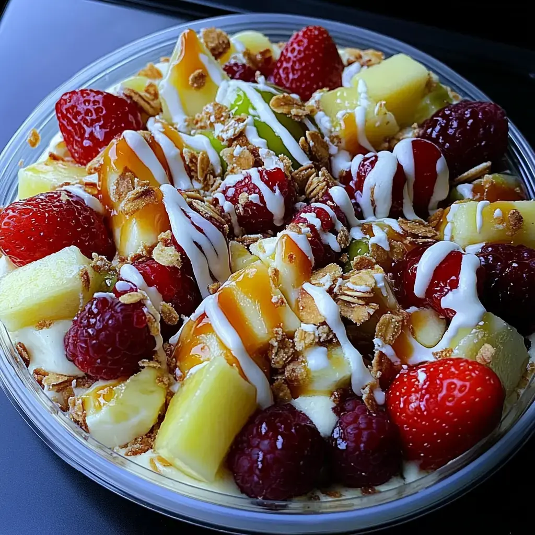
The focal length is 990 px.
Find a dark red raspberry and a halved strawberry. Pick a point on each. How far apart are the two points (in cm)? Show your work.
Dark red raspberry: pixel (276, 454), depth ≈ 24.2 cm
Halved strawberry: pixel (309, 63), depth ≈ 33.7 cm
Offset in the image plane ≈ 11.6 cm
Depth offset = 33.7 − 24.2 = 9.5 cm
Total distance = √(offset in the image plane² + depth offset²) = √(11.6² + 9.5²) = 15.0 cm
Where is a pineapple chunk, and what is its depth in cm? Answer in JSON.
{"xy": [205, 419], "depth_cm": 24.7}
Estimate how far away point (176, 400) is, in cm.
25.4
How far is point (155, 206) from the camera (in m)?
0.284
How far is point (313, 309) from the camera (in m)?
0.267
